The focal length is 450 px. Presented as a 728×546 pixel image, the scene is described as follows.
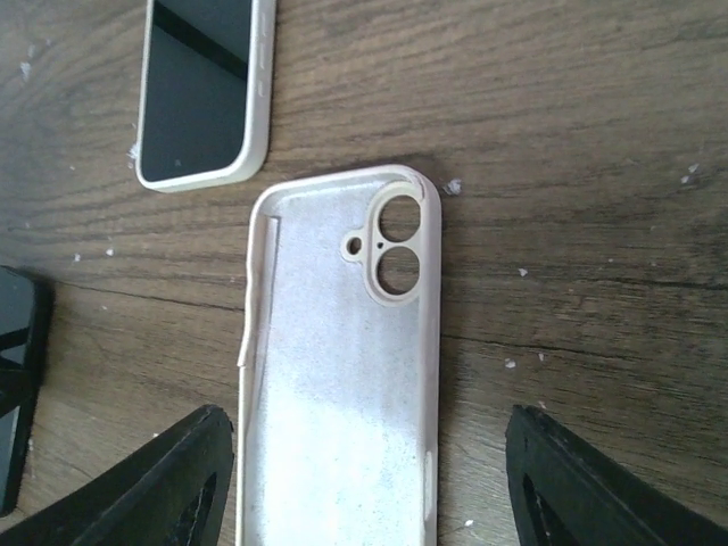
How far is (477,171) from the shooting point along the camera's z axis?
14.0 centimetres

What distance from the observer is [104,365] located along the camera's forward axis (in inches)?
9.17

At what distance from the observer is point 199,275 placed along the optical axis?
20.2 cm

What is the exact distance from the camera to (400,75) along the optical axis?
0.157m

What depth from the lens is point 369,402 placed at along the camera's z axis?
0.151m

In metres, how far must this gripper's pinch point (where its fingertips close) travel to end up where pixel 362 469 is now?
0.064

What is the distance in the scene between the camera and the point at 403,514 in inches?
5.56

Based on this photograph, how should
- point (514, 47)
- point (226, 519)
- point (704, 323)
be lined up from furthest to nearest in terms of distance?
point (226, 519) → point (514, 47) → point (704, 323)

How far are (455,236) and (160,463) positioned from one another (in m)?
0.105

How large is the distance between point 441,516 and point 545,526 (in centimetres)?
6.5

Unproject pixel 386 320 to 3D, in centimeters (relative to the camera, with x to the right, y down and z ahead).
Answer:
(0.8, 1.6, 15.1)

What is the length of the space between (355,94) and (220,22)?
77 mm

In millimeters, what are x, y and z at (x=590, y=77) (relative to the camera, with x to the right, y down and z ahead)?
(65, -56, 125)

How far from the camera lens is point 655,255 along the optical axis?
0.114m

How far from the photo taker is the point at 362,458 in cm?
15.1

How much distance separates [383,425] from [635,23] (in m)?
0.140

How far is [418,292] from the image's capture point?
0.474 feet

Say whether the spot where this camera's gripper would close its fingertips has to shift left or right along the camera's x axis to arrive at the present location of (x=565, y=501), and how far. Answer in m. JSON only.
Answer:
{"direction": "right", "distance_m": 0.030}

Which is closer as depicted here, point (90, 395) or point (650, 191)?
point (650, 191)

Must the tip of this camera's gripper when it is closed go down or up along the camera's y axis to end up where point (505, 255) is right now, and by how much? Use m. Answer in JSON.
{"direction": "up", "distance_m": 0.040}

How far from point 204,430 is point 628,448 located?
4.10 inches

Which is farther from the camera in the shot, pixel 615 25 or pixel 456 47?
pixel 456 47

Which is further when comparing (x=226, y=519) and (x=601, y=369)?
(x=226, y=519)

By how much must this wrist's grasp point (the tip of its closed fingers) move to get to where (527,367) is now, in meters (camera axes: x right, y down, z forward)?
(0.046, -0.007, 0.032)

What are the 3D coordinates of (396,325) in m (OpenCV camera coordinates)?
(0.012, 0.018, 0.148)

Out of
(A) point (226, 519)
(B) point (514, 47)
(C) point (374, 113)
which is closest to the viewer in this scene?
(B) point (514, 47)

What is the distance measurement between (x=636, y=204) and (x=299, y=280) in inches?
4.47
